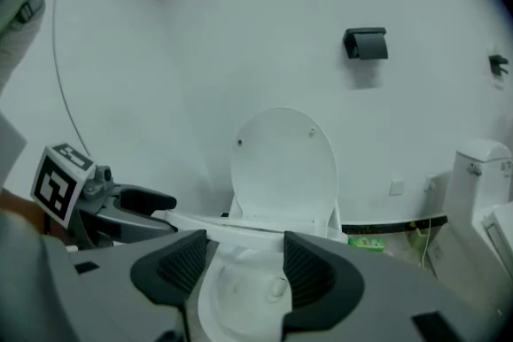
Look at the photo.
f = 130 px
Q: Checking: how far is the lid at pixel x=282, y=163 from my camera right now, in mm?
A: 430 millimeters
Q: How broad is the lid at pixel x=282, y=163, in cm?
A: 35.2 centimeters
